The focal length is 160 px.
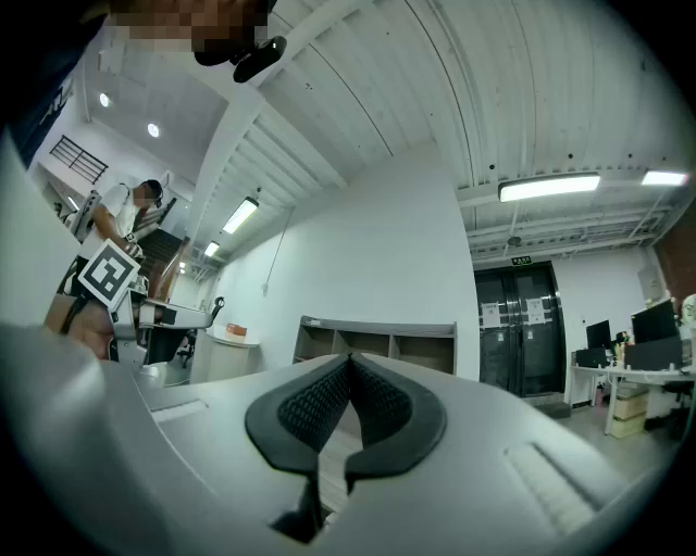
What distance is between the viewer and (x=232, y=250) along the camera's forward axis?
3654mm

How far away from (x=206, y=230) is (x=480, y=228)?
5211 millimetres

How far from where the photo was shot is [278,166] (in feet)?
5.40

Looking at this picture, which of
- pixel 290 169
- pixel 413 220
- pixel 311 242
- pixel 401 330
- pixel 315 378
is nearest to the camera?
pixel 315 378

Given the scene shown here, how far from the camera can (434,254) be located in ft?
2.60

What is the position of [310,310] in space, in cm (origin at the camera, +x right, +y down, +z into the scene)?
(-29.0, 26.6, 117.3)

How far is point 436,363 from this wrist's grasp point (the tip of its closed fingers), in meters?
0.70

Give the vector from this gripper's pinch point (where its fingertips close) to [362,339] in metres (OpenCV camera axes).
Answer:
(0.078, 0.303, 0.742)

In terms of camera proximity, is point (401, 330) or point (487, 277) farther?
point (487, 277)

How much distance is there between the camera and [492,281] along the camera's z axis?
259.5 cm

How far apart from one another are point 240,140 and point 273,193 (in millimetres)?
836

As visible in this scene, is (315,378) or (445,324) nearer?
(315,378)

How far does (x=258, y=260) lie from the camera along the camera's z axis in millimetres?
2245

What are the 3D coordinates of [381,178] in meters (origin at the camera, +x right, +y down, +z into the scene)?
(0.279, -0.848, 1.306)

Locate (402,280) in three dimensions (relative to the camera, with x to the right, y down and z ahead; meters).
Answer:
(0.285, 0.034, 0.844)

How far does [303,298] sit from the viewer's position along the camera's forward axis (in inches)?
49.93

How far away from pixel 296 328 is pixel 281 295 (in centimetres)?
44.2

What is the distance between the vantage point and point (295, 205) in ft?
7.24

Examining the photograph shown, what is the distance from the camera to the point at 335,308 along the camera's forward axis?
103.7cm

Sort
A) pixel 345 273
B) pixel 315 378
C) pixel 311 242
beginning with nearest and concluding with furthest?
pixel 315 378 → pixel 345 273 → pixel 311 242

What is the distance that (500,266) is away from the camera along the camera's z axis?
2.50 m

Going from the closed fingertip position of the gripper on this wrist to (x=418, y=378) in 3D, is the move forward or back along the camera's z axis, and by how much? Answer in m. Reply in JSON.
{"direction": "back", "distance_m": 0.035}

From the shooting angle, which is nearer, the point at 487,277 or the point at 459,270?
the point at 459,270

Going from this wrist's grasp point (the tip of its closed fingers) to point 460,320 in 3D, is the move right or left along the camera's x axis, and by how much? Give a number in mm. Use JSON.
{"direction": "right", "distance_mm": 484}

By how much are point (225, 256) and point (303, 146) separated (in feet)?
13.64

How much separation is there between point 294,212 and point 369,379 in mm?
2367

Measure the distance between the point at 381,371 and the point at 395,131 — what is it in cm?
176.8
